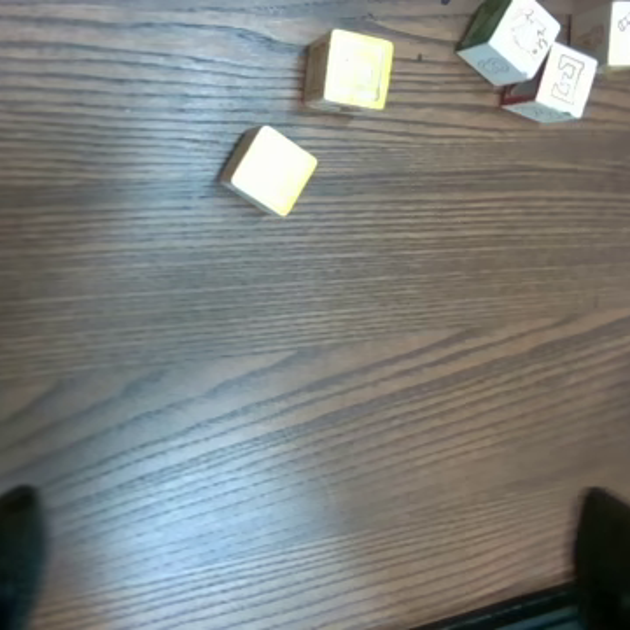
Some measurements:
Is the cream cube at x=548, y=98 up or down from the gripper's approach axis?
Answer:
up
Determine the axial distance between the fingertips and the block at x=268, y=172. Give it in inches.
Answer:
7.0
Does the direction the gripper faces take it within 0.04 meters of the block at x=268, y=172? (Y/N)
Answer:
Y.
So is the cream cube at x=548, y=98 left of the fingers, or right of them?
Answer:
right
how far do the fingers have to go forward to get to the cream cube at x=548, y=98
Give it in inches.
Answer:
9.0
